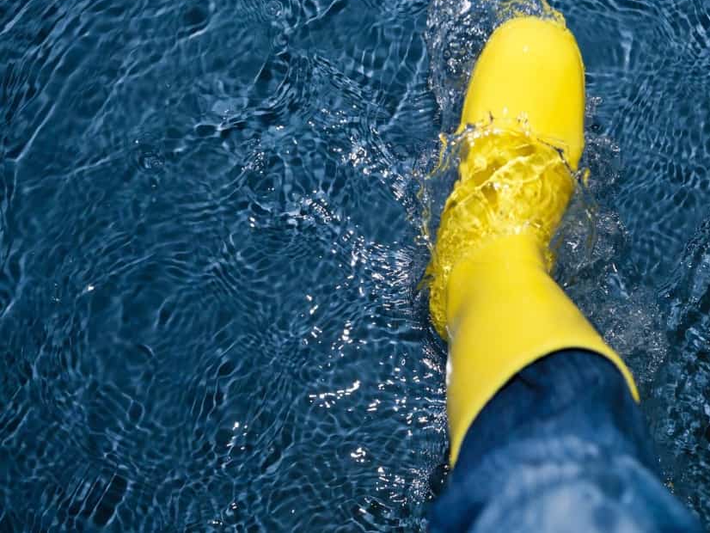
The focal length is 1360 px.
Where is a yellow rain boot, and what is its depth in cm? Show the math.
Pixel: (510, 219)
Opposite edges: (451, 463), (534, 20)
Span in pixels = sqrt((534 - 451)**2 + (463 - 20)**2) = 451 px
Actual span ~ 33.0 cm
Distance from the camera = focal length * actual span / span in pixels = 1360 * 33.0 / 451 = 99.5 cm
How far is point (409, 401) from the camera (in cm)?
105.7
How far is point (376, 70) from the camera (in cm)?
119.4
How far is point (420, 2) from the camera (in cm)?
121.9
